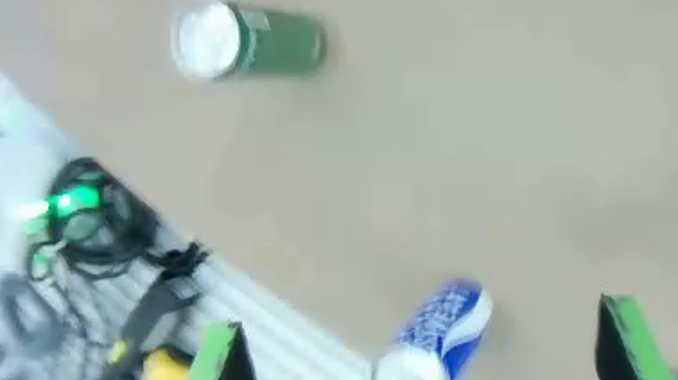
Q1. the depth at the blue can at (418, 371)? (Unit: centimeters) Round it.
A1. The blue can at (418, 371) sits about 37 cm away.

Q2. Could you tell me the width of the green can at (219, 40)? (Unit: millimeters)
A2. About 43 mm across.

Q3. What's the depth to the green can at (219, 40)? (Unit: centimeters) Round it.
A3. Around 38 cm.

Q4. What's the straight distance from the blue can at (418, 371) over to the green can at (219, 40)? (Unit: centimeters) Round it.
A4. Estimated: 24 cm.

